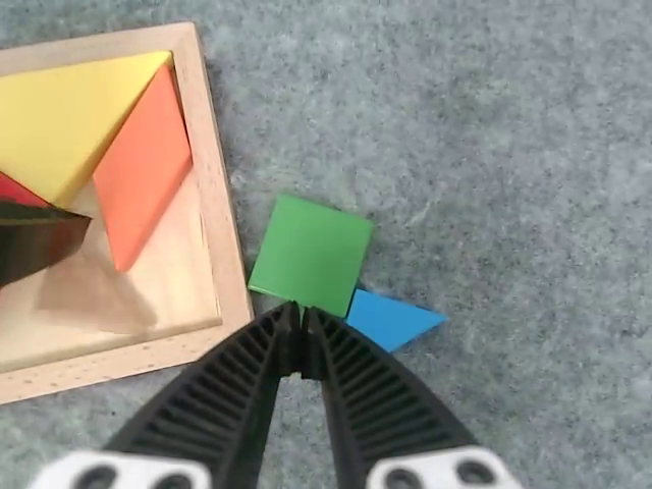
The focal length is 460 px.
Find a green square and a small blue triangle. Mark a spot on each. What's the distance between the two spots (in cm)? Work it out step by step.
Green square: pixel (309, 264), depth ≈ 16.1 cm
Small blue triangle: pixel (388, 321), depth ≈ 16.0 cm
Offset in the image plane ≈ 3.4 cm
Depth offset = 16.1 - 16.0 = 0.1 cm
Distance = √(offset in the image plane² + depth offset²) = √(3.4² + 0.1²) = 3.4 cm
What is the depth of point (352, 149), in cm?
17.7
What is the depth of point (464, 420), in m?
0.165
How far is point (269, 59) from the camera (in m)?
0.180
